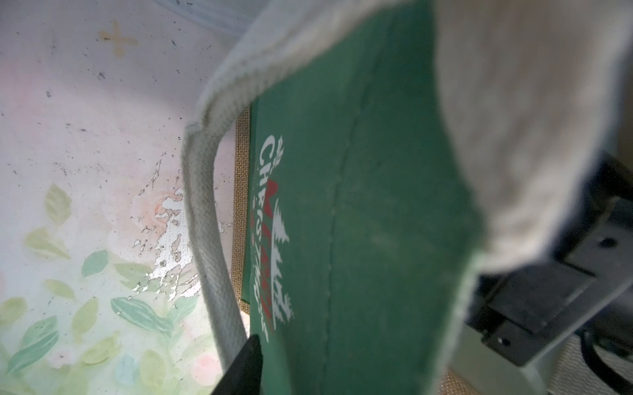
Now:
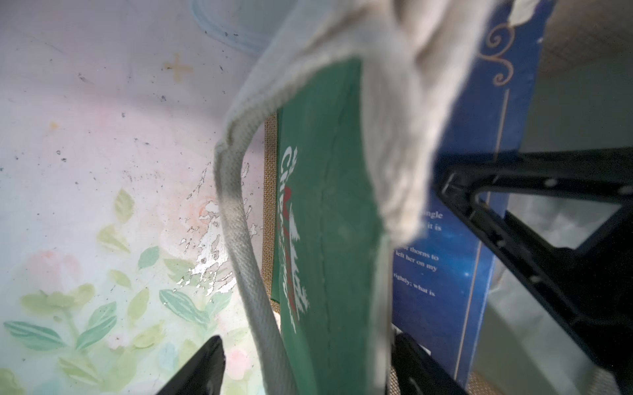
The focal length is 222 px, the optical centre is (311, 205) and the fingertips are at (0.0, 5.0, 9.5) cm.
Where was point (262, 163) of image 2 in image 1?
[232, 153]
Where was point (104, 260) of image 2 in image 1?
[36, 269]
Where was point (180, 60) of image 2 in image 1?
[120, 29]
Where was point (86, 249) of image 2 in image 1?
[11, 257]
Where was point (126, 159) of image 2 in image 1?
[56, 149]
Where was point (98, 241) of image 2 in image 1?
[26, 247]
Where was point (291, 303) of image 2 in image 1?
[266, 309]
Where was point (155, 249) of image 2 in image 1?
[102, 253]
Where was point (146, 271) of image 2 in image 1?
[92, 279]
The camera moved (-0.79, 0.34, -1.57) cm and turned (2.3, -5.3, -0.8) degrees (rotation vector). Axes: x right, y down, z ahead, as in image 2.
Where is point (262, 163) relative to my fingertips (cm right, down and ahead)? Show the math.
Same point in image 1: (232, 153)
Lens distortion: small
Corrected for the turn = (232, 153) rotated by (-2.3, 5.3, 0.8) degrees = (256, 163)
Parallax in x = 256 − 262 = -6 px, too small to triangulate
Depth by eye ≈ 24.8 cm
Right of the camera ≈ -5.5 cm
Down from the camera ≈ -4.4 cm
From the fingertips = (right, down, depth) − fingertips = (-5.5, -4.4, 24.8) − (0.0, 5.0, 9.5) = (-5.5, -9.4, 15.3) cm
Is that point where the fingertips would close? no
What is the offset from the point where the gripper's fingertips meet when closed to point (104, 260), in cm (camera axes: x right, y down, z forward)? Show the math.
Same point in image 1: (36, 269)
Lens distortion: small
Corrected for the turn = (36, 269) rotated by (-2.3, 5.3, 0.8) degrees = (79, 268)
Parallax in x = 79 − 104 = -25 px
Pixels from centre = 79 − 311 = -232 px
Depth = (focal length × move right − pixels from centre × move ahead) / parallax = (222 × (-0.79) − (-232) × (-1.57)) / (-25) = (-175.38 − 364.24) / (-25) = -539.62 / (-25) = 21.6 cm
Right of the camera ≈ -20.3 cm
Down from the camera ≈ 5.0 cm
From the fingertips = (right, down, depth) − fingertips = (-20.3, 5.0, 21.6) − (0.0, 5.0, 9.5) = (-20.3, 0.0, 12.1) cm
Is that point where the fingertips would close? no
